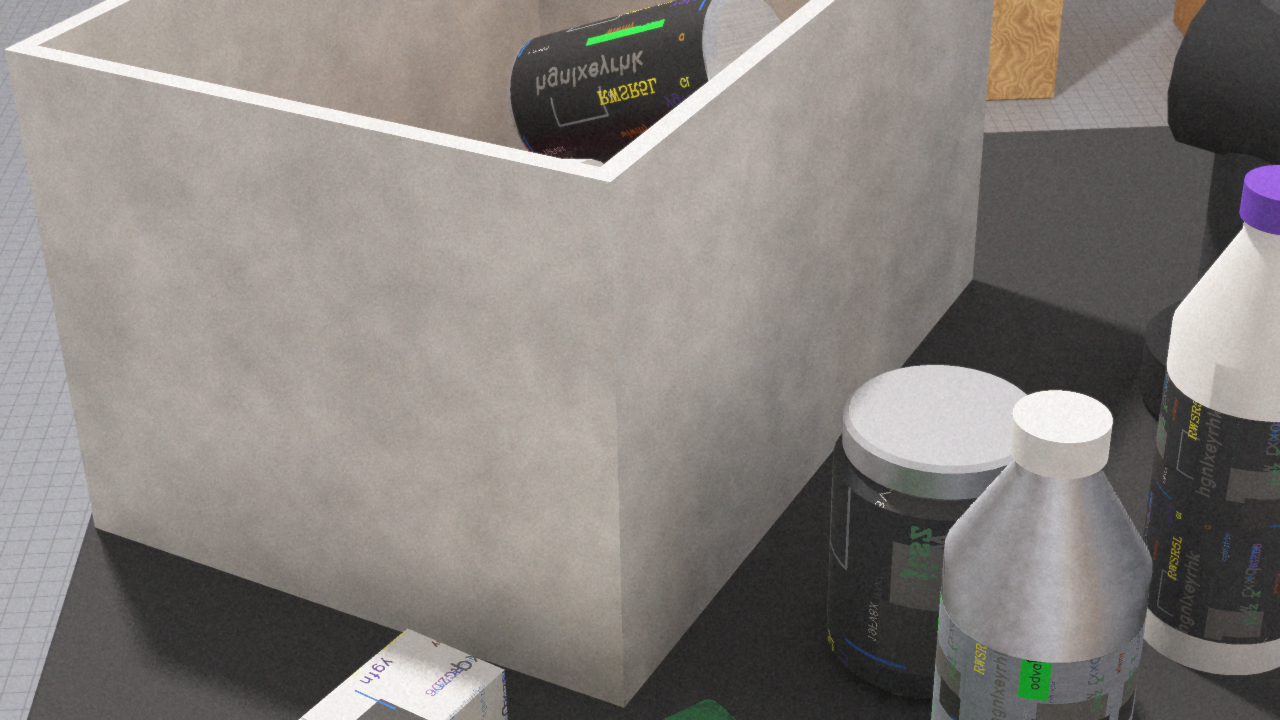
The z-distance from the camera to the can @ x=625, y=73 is 35.4 in.
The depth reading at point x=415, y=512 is 30.3 in.
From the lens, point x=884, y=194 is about 35.3 in away.
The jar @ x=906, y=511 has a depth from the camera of 28.3 in.
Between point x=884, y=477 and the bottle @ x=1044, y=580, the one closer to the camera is the bottle @ x=1044, y=580.
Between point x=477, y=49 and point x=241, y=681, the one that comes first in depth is point x=241, y=681.
